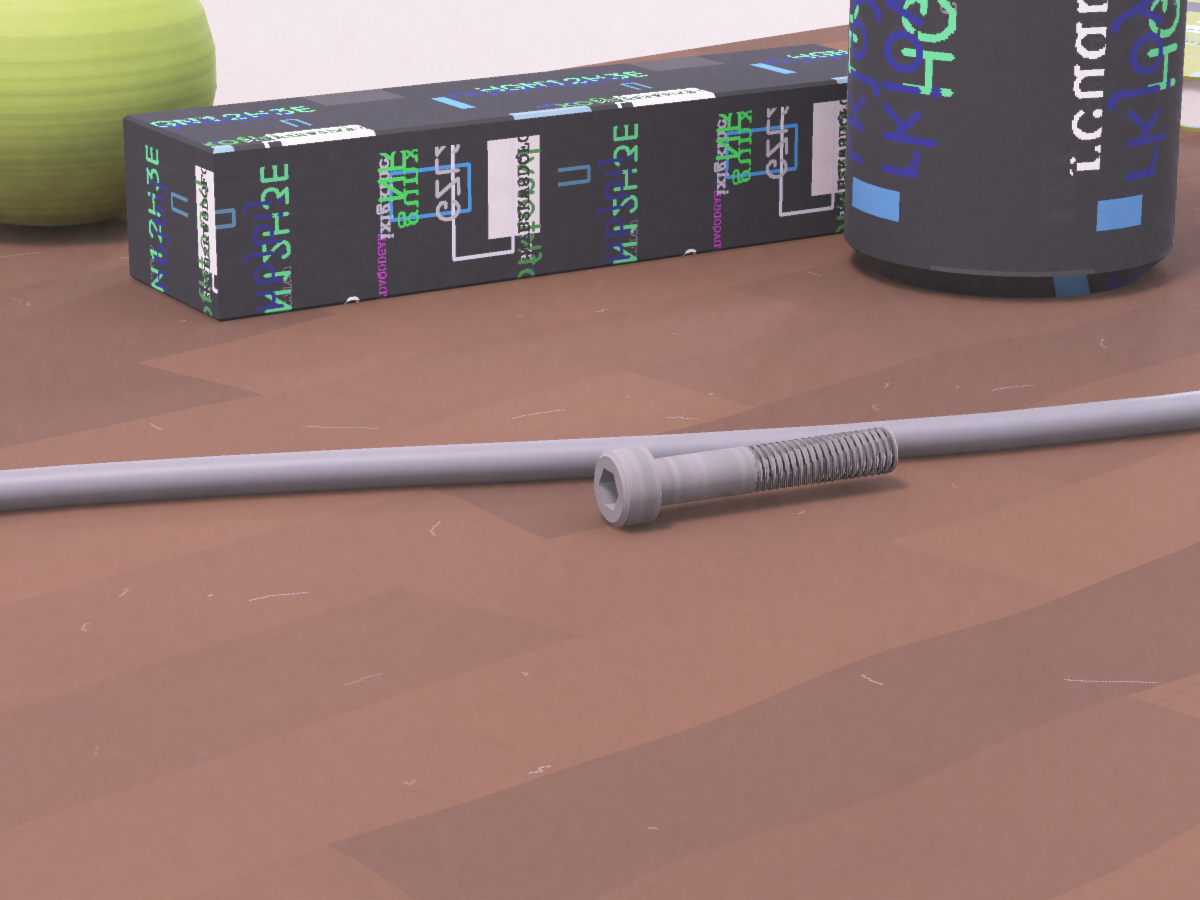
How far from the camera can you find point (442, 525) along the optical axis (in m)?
0.497

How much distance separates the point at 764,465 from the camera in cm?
50.3

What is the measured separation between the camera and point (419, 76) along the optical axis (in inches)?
126.17

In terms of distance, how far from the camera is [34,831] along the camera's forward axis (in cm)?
38.0

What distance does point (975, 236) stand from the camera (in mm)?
634

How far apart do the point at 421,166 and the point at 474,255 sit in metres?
0.024

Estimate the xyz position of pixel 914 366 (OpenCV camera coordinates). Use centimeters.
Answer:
(6.0, -1.6, 59.0)

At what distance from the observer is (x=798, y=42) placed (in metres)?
0.958

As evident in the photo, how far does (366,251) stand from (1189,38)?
33.1cm

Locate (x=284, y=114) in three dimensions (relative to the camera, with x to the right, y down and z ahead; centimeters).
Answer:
(-6.6, -7.0, 64.8)

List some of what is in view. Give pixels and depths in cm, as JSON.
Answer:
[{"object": "box", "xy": [483, 179], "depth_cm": 64.6}]

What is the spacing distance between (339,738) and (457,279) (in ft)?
0.821

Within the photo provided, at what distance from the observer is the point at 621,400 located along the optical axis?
0.567 metres

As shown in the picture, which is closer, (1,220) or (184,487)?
(184,487)

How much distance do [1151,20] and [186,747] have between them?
0.306 m

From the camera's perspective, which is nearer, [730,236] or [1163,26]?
[1163,26]

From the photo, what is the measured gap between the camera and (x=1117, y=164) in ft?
2.077

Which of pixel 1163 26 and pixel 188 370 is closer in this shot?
pixel 188 370
